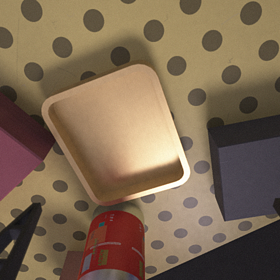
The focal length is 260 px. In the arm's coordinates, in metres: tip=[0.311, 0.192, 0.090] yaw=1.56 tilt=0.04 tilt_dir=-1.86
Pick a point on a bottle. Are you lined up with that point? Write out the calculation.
Bottle: pixel (115, 244)
Going straight down, the gripper lands at: (150, 105)
Offset right in the image ≈ -0.027 m
Offset up in the image ≈ -0.097 m
Image right, in the arm's axes = (cos(yaw), sin(yaw)) = (cos(1.56), sin(1.56)) = (0.011, 1.000)
Image up, in the arm's axes = (-sin(yaw), cos(yaw)) = (-1.000, 0.011)
Move = offset right × image right + offset up × image up = -0.027 × (0.011, 1.000) + (-0.097) × (-1.000, 0.011) = (0.097, -0.028) m
Target = tip + move = (0.311, 0.192) + (0.097, -0.028) = (0.408, 0.164) m
Length of the move = √(0.097² + (-0.028)²) = 0.101 m
Lined up (within 0.02 m)? 0.101 ≥ 0.02, so no
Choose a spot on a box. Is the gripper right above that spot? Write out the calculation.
Box: pixel (246, 167)
Going straight down, the gripper lands at: (150, 105)
Offset right in the image ≈ 0.071 m
Offset up in the image ≈ -0.037 m
Image right, in the arm's axes = (cos(yaw), sin(yaw)) = (cos(1.56), sin(1.56)) = (0.011, 1.000)
Image up, in the arm's axes = (-sin(yaw), cos(yaw)) = (-1.000, 0.011)
Move = offset right × image right + offset up × image up = 0.071 × (0.011, 1.000) + (-0.037) × (-1.000, 0.011) = (0.038, 0.071) m
Target = tip + move = (0.311, 0.192) + (0.038, 0.071) = (0.349, 0.263) m
Length of the move = √(0.038² + 0.071²) = 0.081 m
Lined up (within 0.02 m)? 0.081 ≥ 0.02, so no
